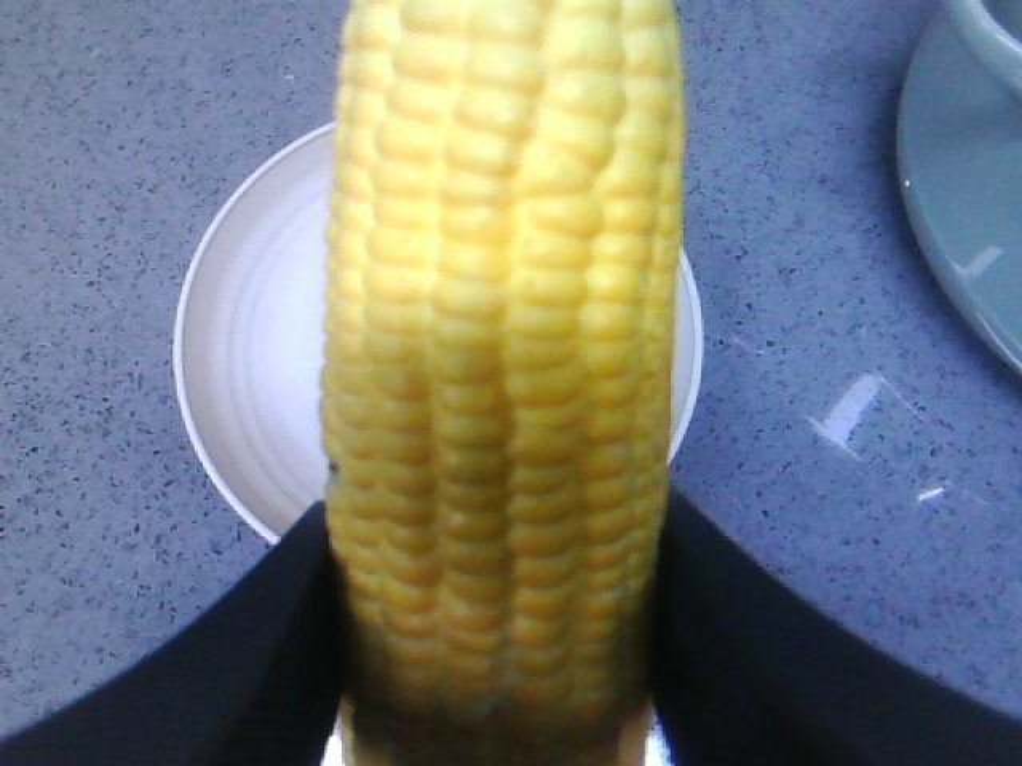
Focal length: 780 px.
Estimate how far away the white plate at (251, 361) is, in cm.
29.8
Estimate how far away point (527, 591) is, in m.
0.092
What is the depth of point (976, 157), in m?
0.269
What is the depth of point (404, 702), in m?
0.097
